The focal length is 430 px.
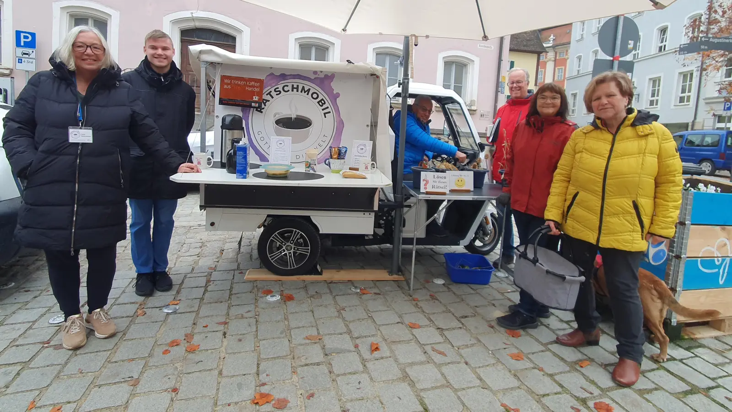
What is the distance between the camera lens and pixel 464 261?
436cm

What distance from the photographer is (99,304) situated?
2.89 meters

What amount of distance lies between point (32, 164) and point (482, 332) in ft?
10.1

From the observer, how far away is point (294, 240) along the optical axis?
392cm

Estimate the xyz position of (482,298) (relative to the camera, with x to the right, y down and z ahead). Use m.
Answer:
(1.03, 0.81, 3.76)

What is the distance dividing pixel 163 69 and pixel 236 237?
2.50 metres

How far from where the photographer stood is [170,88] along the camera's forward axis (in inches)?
134

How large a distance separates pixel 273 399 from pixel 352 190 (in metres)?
1.86

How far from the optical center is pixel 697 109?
22.9m

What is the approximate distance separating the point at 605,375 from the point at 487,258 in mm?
2301

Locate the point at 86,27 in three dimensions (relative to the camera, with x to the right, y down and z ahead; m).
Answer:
(-1.73, -1.11, 2.64)

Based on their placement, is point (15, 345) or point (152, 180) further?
point (152, 180)

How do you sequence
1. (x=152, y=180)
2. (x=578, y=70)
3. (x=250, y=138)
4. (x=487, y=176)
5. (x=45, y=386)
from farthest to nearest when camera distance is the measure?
(x=578, y=70) > (x=487, y=176) > (x=250, y=138) > (x=152, y=180) > (x=45, y=386)

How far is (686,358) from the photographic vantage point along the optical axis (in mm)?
2861

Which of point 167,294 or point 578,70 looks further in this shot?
point 578,70

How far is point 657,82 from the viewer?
26188mm

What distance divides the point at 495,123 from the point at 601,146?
2.01 meters

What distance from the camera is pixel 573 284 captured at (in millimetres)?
2617

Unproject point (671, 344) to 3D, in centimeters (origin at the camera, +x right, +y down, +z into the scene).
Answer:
(218, 98, 304)

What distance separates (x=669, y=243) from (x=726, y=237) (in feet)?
1.47

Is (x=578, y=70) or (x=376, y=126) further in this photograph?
(x=578, y=70)

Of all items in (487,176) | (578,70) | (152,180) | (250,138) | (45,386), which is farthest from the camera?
(578,70)

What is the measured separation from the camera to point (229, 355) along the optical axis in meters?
2.68
